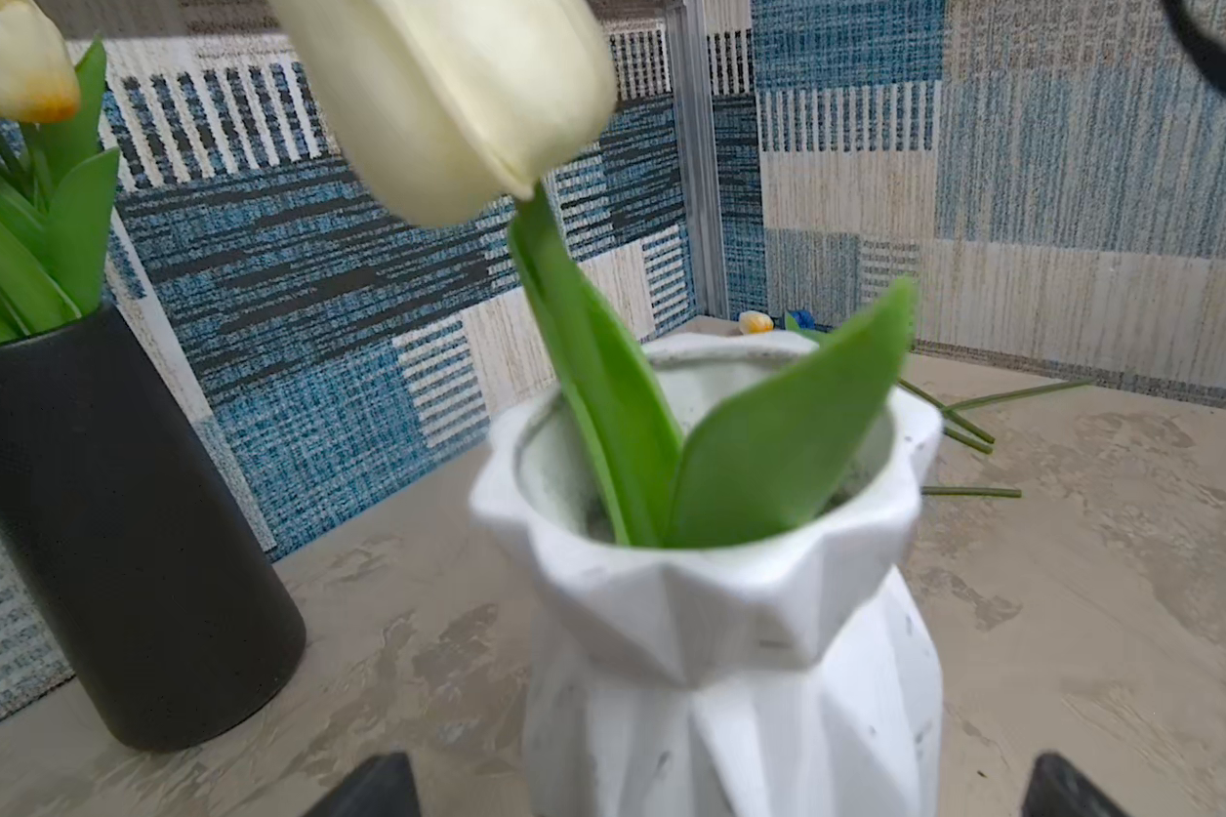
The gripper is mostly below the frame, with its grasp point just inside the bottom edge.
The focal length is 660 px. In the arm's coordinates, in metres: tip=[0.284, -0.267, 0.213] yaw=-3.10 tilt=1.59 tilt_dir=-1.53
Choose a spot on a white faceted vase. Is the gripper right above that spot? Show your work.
White faceted vase: pixel (732, 734)
Spot straight below the gripper: (706, 795)
Error right in the image ≈ 0.005 m
Error up in the image ≈ 0.001 m
Image right, in the arm's axes = (cos(yaw), sin(yaw)) = (cos(-3.10), sin(-3.10)) = (-0.999, -0.042)
Image up, in the arm's axes = (-sin(yaw), cos(yaw)) = (0.042, -0.999)
Move = error right * image right + error up * image up = 0.005 * (-0.999, -0.042) + 0.001 * (0.042, -0.999) = (-0.005, -0.001) m
New position = tip + move = (0.284, -0.267) + (-0.005, -0.001) = (0.279, -0.268) m
Distance to move = sqrt((-0.005)^2 + (-0.001)^2) = 0.005 m
Lined up (within 0.02 m)? 0.005 < 0.02, so yes
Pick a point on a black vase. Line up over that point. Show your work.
Black vase: pixel (166, 603)
Spot straight below the gripper: (706, 795)
Error right in the image ≈ -0.285 m
Error up in the image ≈ 0.202 m
Image right, in the arm's axes = (cos(yaw), sin(yaw)) = (cos(-3.10), sin(-3.10)) = (-0.999, -0.042)
Image up, in the arm's axes = (-sin(yaw), cos(yaw)) = (0.042, -0.999)
Move = error right * image right + error up * image up = -0.285 * (-0.999, -0.042) + 0.202 * (0.042, -0.999) = (0.293, -0.190) m
New position = tip + move = (0.284, -0.267) + (0.293, -0.190) = (0.577, -0.457) m
Distance to move = sqrt(0.293^2 + (-0.190)^2) = 0.349 m
Lined up to begin with (within 0.02 m)? 0.349 >= 0.02, so no
